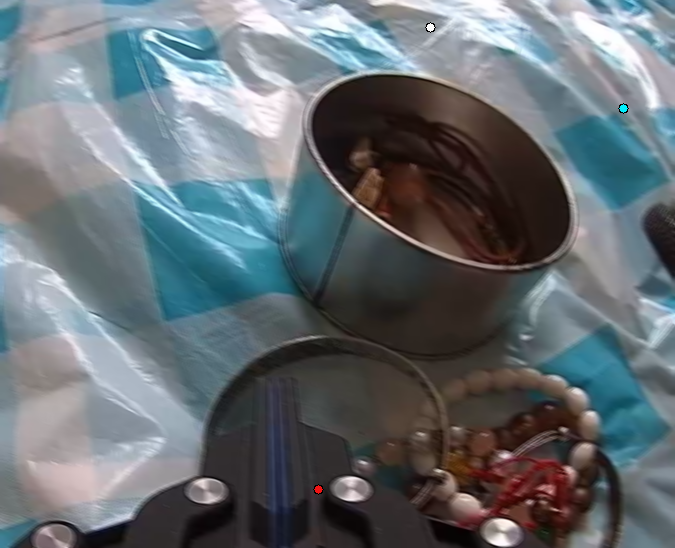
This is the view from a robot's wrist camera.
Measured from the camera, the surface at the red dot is 8 centimetres away.
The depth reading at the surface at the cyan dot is 25 centimetres.
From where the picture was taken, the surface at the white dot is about 27 centimetres away.
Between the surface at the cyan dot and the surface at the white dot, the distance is 13 centimetres.
